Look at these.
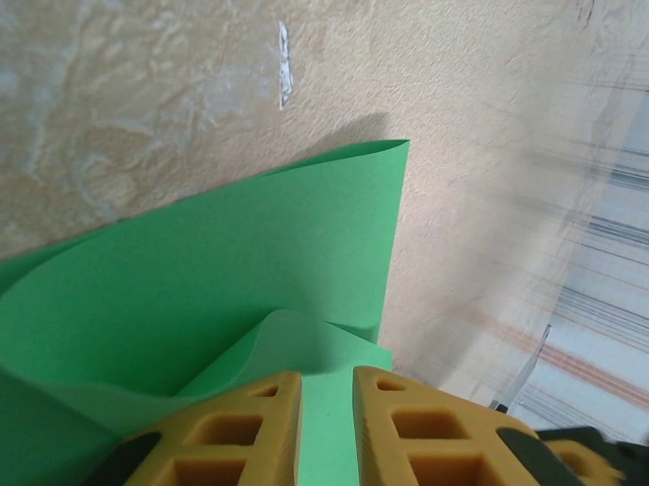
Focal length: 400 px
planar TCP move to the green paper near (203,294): 0.020 meters left and 0.035 meters up
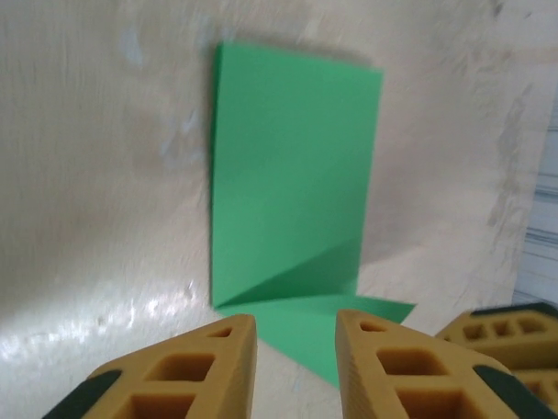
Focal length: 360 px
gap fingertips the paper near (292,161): 0.082 meters
